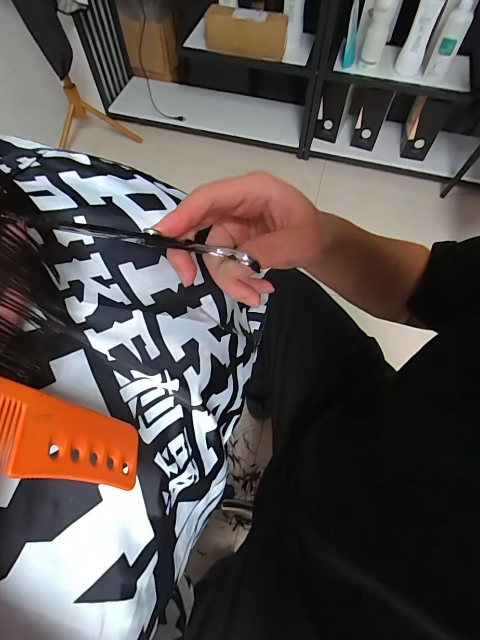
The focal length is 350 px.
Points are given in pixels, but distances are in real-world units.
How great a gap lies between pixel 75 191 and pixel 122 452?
6.52 inches

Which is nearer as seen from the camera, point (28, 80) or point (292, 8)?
point (292, 8)

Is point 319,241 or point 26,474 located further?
point 319,241

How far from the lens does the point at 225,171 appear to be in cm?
163.3

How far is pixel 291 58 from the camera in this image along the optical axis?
3.977ft

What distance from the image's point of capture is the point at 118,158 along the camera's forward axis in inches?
60.27

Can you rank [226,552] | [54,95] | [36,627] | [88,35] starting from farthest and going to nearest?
[54,95] > [88,35] > [226,552] > [36,627]

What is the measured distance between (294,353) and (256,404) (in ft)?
1.427

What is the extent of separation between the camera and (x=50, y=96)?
1412 mm

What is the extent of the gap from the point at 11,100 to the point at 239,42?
964mm

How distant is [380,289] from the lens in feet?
1.192

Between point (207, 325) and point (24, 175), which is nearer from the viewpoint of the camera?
point (24, 175)

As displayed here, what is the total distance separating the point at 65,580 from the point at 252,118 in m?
1.619

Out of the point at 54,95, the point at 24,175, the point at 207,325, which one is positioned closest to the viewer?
the point at 24,175

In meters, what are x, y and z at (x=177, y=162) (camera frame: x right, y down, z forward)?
(-0.275, -0.700, 1.539)

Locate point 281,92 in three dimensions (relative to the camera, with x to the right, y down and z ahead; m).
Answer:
(0.170, -0.921, 1.387)

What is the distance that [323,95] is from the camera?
1267 mm

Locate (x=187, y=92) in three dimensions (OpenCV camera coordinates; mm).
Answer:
(-223, -966, 1463)

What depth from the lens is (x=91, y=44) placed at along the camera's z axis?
1.286m

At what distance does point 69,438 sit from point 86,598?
97 millimetres

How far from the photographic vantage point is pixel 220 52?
1.198 m

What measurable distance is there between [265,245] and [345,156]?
56.18 inches

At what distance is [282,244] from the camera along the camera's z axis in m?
0.221
